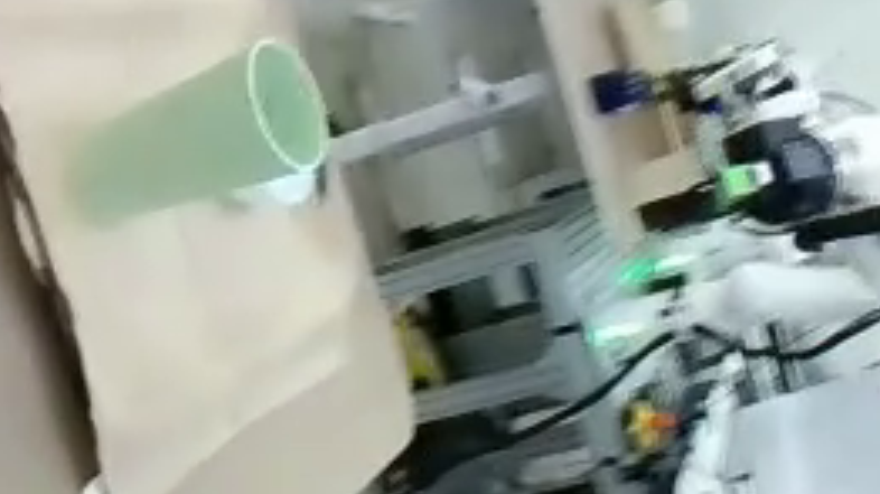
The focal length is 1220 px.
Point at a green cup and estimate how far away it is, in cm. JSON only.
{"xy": [240, 122], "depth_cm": 72.7}
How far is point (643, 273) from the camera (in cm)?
284.8
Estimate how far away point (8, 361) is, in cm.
69.9
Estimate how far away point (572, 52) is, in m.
2.31
